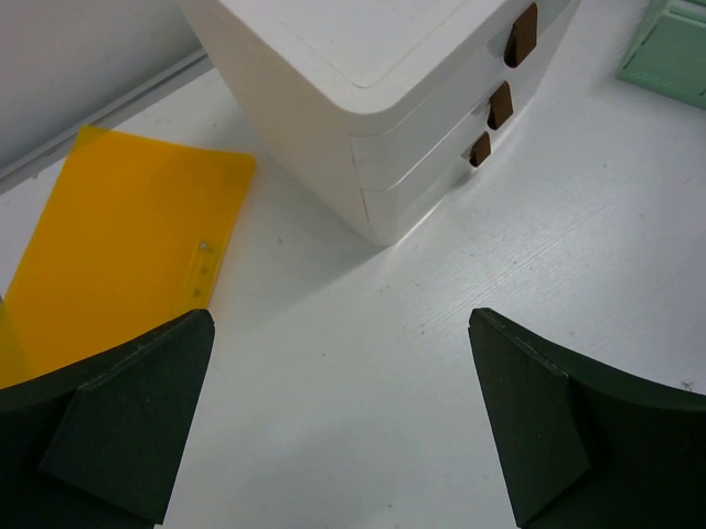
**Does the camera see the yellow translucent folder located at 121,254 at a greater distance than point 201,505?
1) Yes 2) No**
1) Yes

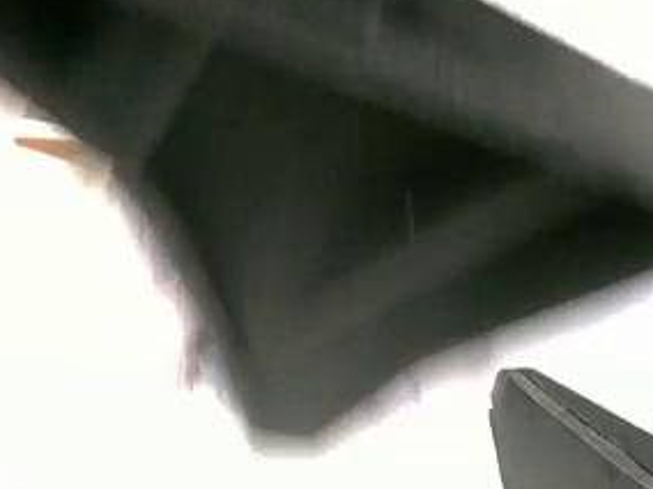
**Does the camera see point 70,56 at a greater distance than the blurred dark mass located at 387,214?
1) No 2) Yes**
1) No

